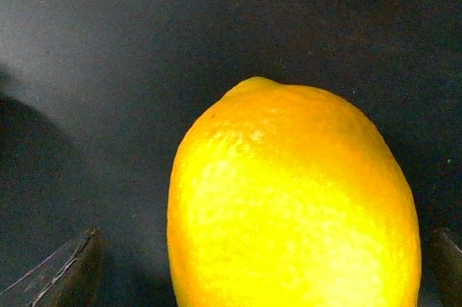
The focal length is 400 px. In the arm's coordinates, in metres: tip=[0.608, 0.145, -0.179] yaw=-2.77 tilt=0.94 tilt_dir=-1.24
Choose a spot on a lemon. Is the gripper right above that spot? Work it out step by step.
Lemon: pixel (295, 234)
Where the gripper would land: (260, 242)
Error right in the image ≈ 0.005 m
Error up in the image ≈ -0.002 m
Image right, in the arm's axes = (cos(yaw), sin(yaw)) = (cos(-2.77), sin(-2.77)) = (-0.932, -0.363)
Image up, in the arm's axes = (-sin(yaw), cos(yaw)) = (0.363, -0.932)
Move = error right × image right + error up × image up = 0.005 × (-0.932, -0.363) + (-0.002) × (0.363, -0.932) = (-0.005, 0.000) m
Goal = tip + move = (0.608, 0.145) + (-0.005, 0.000) = (0.603, 0.145) m
Length of the move = √((-0.005)² + 0.000²) = 0.005 m
Lined up (within 0.02 m)? 0.005 < 0.02, so yes
